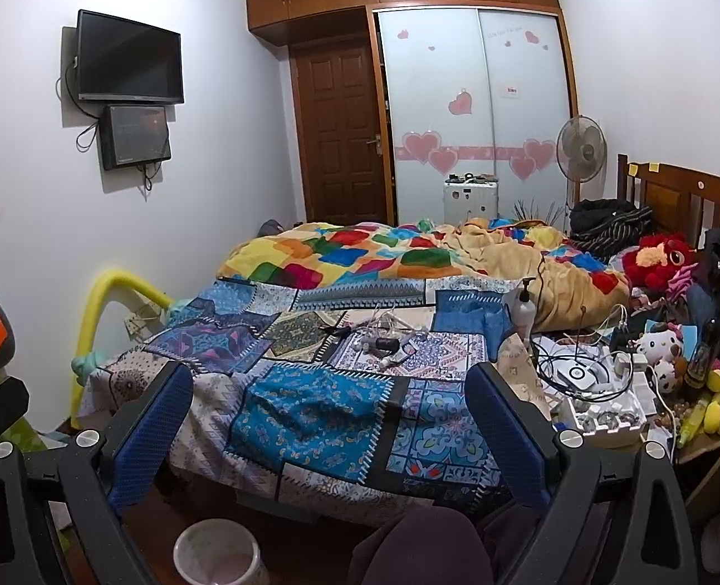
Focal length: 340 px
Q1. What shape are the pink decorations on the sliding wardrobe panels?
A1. They are heart-shaped.

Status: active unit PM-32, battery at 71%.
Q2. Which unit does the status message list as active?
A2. PM-32

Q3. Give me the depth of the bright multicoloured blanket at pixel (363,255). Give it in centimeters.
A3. 120.5 centimetres.

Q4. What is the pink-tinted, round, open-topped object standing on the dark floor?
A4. It is a small bin or bucket.

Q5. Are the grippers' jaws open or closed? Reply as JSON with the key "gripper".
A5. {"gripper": "open"}

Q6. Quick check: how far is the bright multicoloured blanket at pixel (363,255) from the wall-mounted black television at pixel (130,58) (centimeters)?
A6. 138.0 centimetres.

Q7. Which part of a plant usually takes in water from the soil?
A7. The roots usually take in water from the soil.

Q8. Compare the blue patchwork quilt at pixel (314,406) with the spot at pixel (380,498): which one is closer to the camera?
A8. The spot at pixel (380,498).

